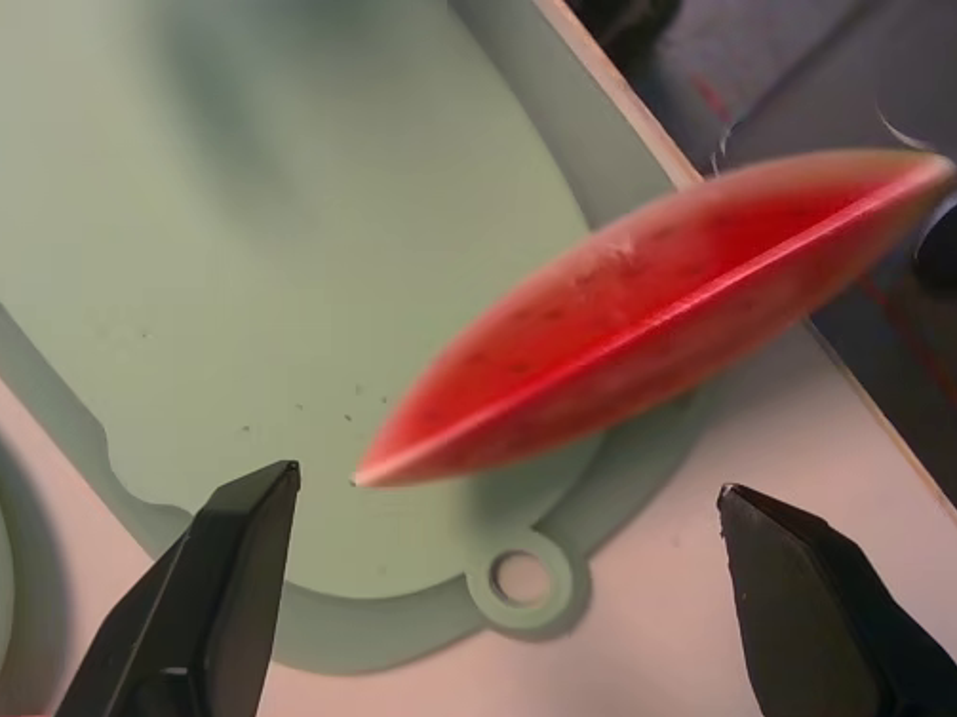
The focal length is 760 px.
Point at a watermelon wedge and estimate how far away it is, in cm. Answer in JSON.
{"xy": [699, 276], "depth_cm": 15.8}
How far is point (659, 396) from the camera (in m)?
0.19
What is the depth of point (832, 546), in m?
0.10
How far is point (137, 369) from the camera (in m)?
0.27
